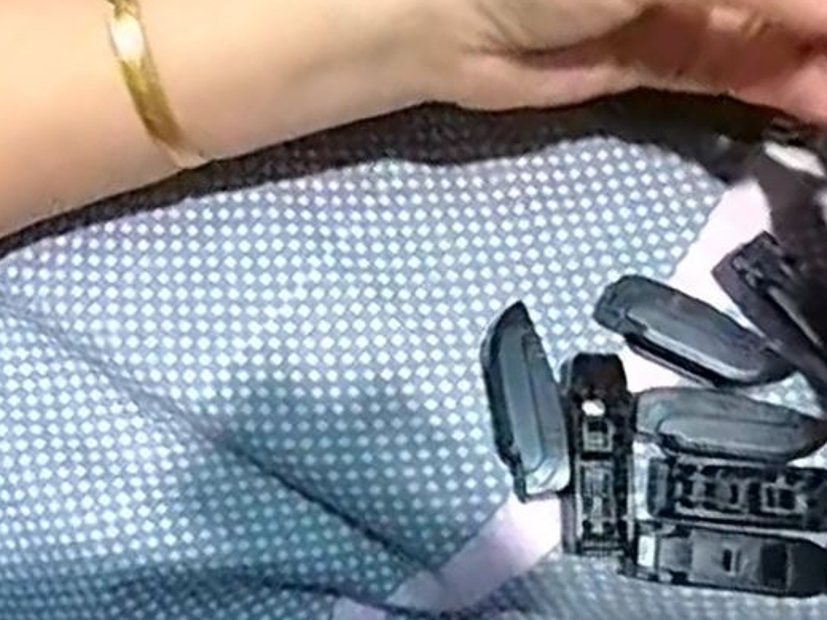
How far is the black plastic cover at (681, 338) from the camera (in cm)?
30.7
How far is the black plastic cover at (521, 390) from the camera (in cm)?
30.2
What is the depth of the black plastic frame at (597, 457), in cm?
29.9
